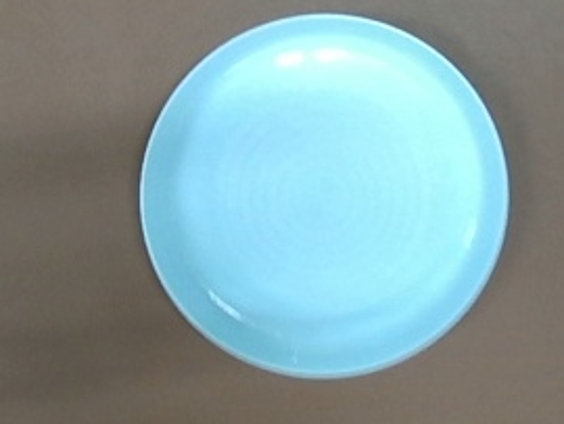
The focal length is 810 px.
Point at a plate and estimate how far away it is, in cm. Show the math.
Location: (326, 195)
Opposite edges: (141, 196), (508, 196)
Size in pixels = 508 - 141 = 367 px
True size ≈ 18.7 cm
Distance = focal length × true size / size in pixels = 810 × 18.7 / 367 = 41.3 cm
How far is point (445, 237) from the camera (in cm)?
42.0
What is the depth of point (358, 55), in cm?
40.0
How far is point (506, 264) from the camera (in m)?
0.430
